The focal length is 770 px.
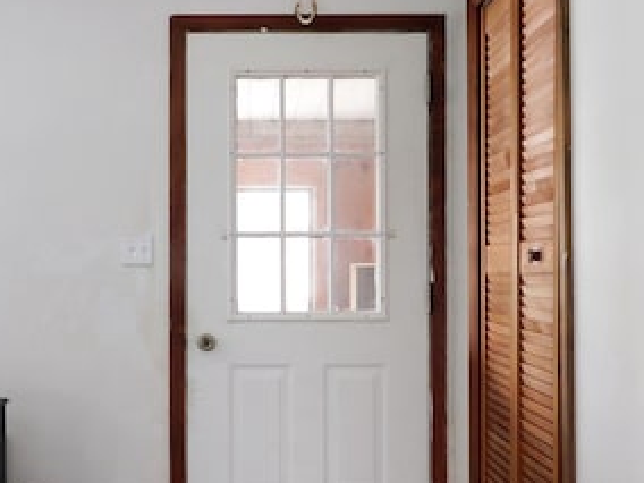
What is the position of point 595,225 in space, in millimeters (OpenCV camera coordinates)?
(625, -32, 1860)

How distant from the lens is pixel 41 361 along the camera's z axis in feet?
9.36

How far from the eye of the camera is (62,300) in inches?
113

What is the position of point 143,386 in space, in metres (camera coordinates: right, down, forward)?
(-0.69, 0.56, 2.89)

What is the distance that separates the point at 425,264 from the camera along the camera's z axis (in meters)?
3.03

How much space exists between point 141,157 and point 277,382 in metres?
1.02

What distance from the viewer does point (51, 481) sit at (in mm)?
2821

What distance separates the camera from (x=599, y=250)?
1833 millimetres

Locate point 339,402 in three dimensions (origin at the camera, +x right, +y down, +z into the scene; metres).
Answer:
(0.06, 0.63, 2.97)

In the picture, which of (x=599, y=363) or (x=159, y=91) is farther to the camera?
(x=159, y=91)

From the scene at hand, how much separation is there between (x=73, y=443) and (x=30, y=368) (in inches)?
13.1

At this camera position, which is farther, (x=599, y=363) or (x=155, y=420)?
(x=155, y=420)

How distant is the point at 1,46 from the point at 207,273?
1.18 m

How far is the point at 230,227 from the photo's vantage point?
9.70 feet

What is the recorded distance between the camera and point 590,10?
190 centimetres

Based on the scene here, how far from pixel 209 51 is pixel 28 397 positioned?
151cm

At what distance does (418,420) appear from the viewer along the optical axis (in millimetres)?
2994

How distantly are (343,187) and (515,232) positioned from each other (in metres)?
0.88

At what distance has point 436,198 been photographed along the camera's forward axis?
303 cm

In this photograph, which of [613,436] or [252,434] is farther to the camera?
[252,434]

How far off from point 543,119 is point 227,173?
1.26 m
